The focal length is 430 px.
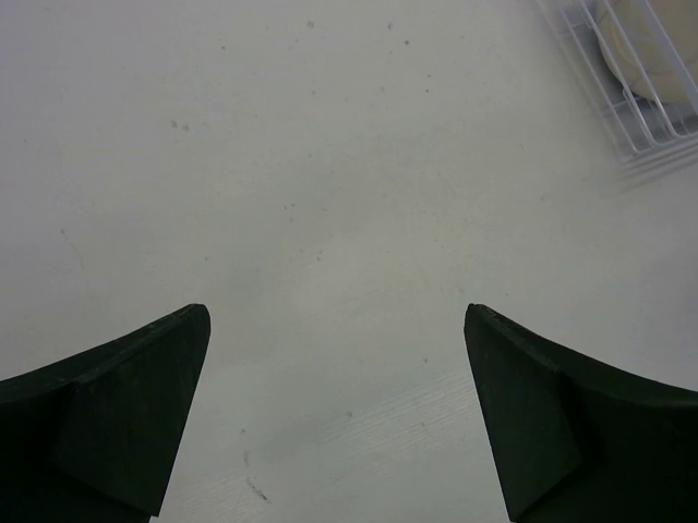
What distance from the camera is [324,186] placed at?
0.421m

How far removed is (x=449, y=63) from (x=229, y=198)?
0.294 metres

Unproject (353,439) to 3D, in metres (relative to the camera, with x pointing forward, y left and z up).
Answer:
(0.372, -0.002, -0.151)

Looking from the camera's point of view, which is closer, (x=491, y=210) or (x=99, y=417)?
(x=99, y=417)

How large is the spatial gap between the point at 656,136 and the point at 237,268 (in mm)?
518

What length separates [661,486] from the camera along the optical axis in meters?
0.060

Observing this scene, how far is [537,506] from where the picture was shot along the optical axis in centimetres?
9.4

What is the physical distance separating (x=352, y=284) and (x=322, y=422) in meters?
0.126

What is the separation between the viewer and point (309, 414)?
0.370 m

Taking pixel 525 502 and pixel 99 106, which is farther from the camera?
pixel 99 106

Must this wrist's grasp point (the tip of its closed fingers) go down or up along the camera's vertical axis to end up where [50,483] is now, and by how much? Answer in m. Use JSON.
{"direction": "down", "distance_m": 0.021}

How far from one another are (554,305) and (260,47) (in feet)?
1.337

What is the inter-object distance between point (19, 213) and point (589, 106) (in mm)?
607

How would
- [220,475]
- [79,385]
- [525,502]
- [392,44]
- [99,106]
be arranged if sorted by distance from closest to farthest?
1. [79,385]
2. [525,502]
3. [220,475]
4. [99,106]
5. [392,44]

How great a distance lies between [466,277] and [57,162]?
39.6 cm

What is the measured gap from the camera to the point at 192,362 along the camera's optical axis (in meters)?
0.135

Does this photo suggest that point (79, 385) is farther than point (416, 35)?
No

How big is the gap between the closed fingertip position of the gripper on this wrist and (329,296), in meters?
0.248

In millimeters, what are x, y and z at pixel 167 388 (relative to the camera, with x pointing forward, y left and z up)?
(116, 51, -33)

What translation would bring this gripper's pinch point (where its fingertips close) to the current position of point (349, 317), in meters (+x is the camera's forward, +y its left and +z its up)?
(0.247, -0.004, -0.030)

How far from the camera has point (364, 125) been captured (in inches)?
17.50

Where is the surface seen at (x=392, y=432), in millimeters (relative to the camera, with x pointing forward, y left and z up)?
(380, -36, -147)

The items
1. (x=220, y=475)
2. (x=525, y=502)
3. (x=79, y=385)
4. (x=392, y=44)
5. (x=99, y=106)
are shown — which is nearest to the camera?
(x=79, y=385)

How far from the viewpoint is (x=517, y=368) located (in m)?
0.104

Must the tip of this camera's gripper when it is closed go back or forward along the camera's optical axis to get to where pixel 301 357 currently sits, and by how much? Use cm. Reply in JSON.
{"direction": "forward", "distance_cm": 23.0}

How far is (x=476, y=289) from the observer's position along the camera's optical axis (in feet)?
1.398

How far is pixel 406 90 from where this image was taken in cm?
46.4
